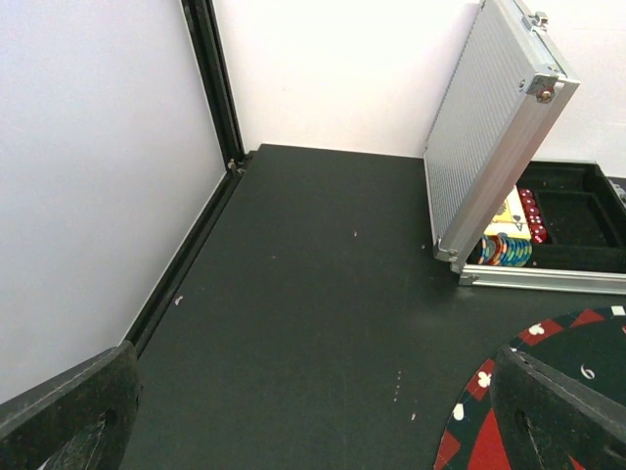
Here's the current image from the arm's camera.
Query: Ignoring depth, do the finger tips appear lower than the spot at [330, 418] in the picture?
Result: no
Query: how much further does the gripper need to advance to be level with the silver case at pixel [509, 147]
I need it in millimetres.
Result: 229
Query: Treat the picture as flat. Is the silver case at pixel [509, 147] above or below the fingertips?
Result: above
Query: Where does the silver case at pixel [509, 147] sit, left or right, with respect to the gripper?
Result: right
